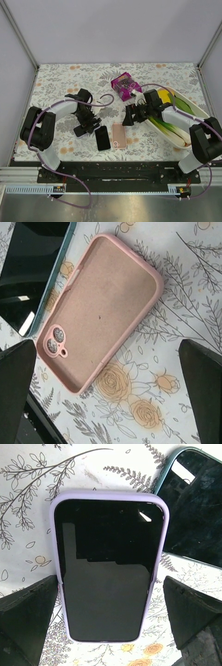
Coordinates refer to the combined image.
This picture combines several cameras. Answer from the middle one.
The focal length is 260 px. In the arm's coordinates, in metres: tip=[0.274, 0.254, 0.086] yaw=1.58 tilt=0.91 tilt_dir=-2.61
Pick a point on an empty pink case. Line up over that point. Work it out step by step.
Empty pink case: at (103, 307)
Spot straight below the gripper: (155, 327)
Offset right in the image ≈ -0.047 m
Offset up in the image ≈ 0.014 m
Image right, in the arm's axes = (cos(yaw), sin(yaw)) = (cos(1.58), sin(1.58)) = (-0.009, 1.000)
Image up, in the arm's axes = (-sin(yaw), cos(yaw)) = (-1.000, -0.009)
Move = offset right · image right + offset up · image up = -0.047 · (-0.009, 1.000) + 0.014 · (-1.000, -0.009) = (-0.014, -0.047) m
Target = tip + move = (0.274, 0.254) + (-0.014, -0.047) = (0.260, 0.207) m
Length of the move = √((-0.014)² + (-0.047)²) = 0.049 m
Lined up already (within 0.02 m)? 0.049 ≥ 0.02, so no
